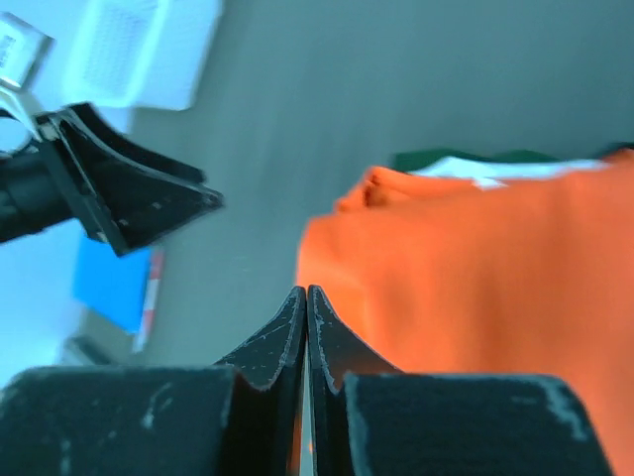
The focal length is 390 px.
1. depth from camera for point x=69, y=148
Approx. 24.0 centimetres
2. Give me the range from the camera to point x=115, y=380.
Approx. 3.3 centimetres
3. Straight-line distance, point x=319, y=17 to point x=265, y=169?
Approx. 20.0 centimetres
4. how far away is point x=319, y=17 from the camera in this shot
Approx. 48.0 centimetres
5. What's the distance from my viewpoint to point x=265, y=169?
Approx. 49.7 centimetres
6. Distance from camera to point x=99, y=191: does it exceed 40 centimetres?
No
